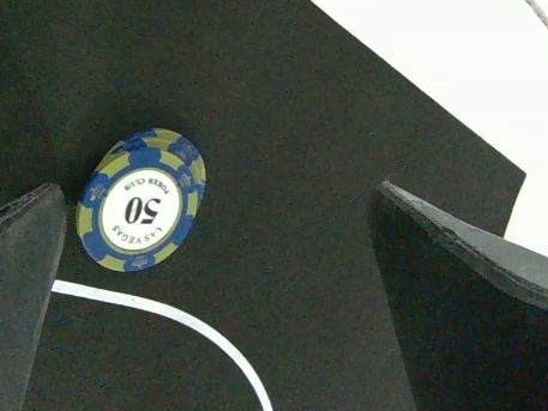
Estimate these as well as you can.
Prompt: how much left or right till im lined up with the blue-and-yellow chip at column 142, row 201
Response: 2.2 cm to the left.

